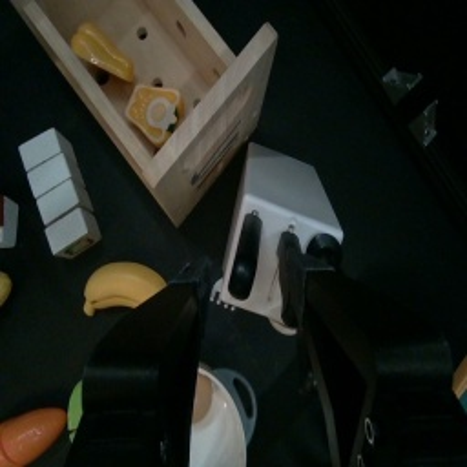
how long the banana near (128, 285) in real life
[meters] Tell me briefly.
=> Approximately 0.073 meters.
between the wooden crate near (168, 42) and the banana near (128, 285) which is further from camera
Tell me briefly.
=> The wooden crate, I'd say.
